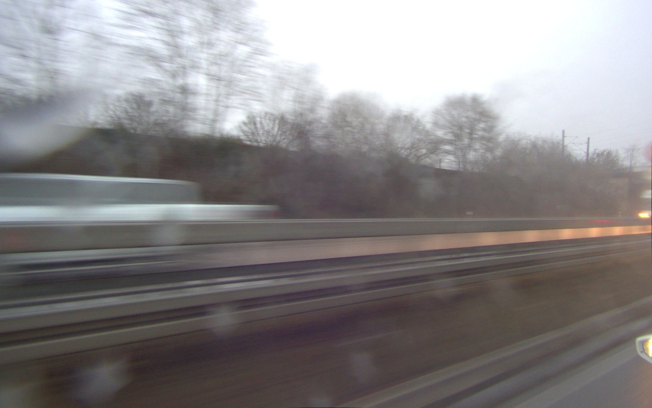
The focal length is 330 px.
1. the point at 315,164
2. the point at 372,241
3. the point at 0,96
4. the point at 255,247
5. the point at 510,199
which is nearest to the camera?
the point at 255,247

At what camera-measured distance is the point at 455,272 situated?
4.48 metres

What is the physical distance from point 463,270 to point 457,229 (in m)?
0.60

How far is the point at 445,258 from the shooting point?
4673mm

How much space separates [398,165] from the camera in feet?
90.3

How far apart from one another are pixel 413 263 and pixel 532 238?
4423mm

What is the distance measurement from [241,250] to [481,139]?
109 ft

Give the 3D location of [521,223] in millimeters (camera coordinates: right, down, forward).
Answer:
(3213, 277, 5573)

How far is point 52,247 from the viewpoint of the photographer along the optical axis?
7.70 feet

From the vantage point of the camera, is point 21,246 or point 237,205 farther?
point 237,205

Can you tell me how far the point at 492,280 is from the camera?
5.95 metres

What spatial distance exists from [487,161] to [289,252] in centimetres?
3551

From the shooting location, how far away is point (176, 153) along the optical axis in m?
20.2

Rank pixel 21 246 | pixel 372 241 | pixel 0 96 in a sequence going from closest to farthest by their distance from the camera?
pixel 21 246, pixel 372 241, pixel 0 96

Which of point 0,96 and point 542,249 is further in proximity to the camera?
point 0,96

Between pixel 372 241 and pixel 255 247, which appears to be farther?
pixel 372 241

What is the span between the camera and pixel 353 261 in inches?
173

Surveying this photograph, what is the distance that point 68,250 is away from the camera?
7.86 feet

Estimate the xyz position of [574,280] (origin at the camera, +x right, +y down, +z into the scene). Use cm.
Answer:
(448, 130, 610)

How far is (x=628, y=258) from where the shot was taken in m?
8.60

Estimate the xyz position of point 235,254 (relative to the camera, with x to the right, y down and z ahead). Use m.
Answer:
(-0.85, 0.42, 3.05)

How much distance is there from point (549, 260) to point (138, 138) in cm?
2243

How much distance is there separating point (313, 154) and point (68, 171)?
53.0ft
